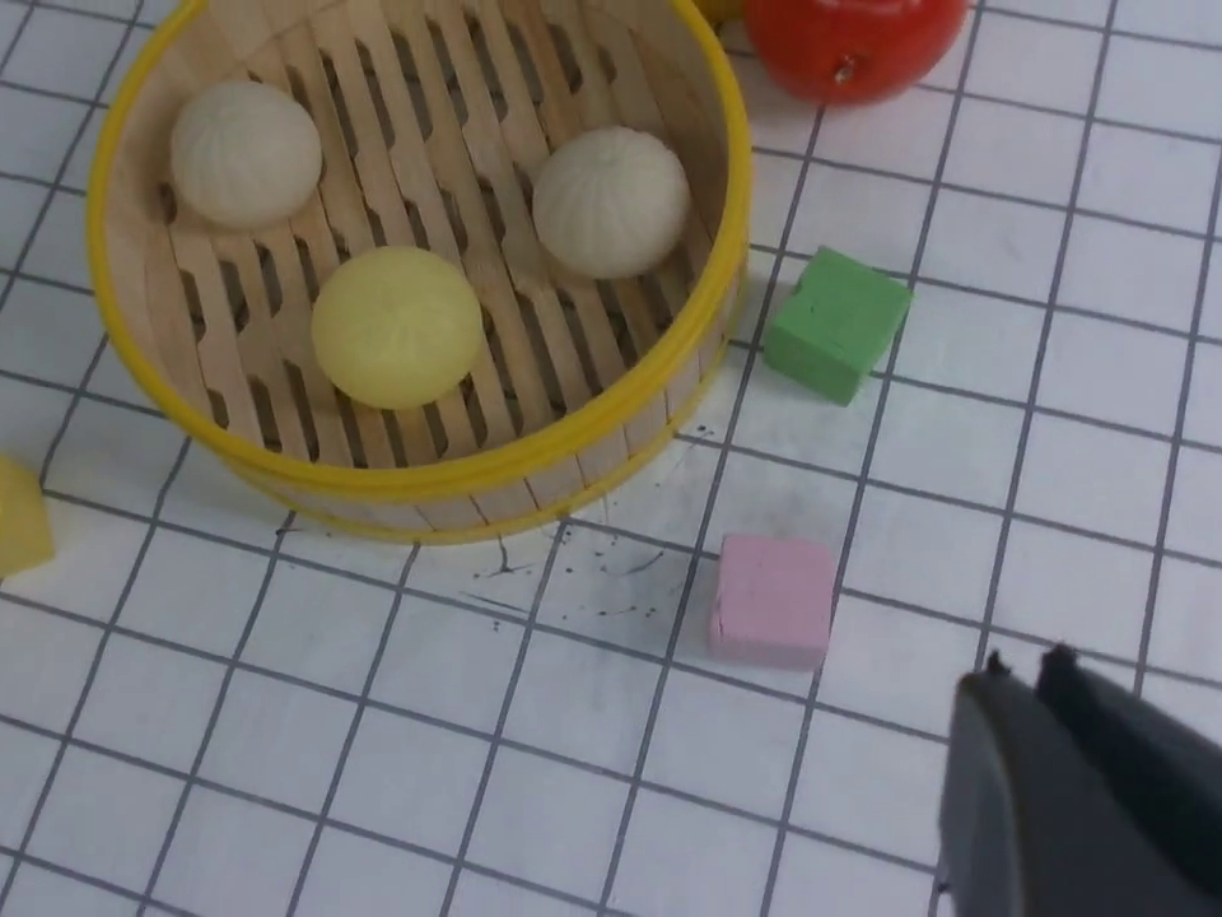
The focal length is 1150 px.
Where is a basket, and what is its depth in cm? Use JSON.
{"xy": [444, 87], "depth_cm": 43.6}
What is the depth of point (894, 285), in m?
0.385
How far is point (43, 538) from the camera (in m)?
0.421
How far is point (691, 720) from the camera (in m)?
0.381
